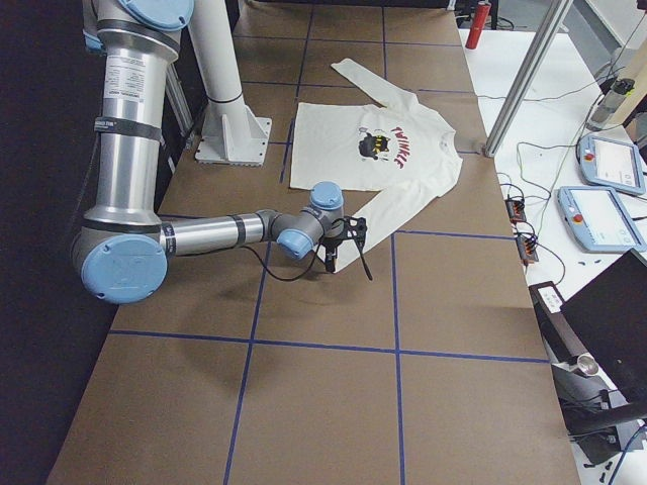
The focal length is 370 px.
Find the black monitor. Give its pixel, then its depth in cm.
(610, 313), 86.2 cm
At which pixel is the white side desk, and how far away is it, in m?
(535, 149), 1.620 m
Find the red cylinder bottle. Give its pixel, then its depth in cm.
(480, 15), 195.1 cm
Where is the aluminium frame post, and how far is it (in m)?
(550, 24), 1.037 m
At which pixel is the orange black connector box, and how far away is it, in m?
(515, 207), 1.382 m
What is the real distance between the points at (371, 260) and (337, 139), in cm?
56.6
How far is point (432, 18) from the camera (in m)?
2.072
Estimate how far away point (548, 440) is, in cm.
88.5
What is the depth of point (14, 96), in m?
0.720
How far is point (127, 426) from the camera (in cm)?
90.2
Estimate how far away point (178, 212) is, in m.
1.275
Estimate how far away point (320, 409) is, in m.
0.924
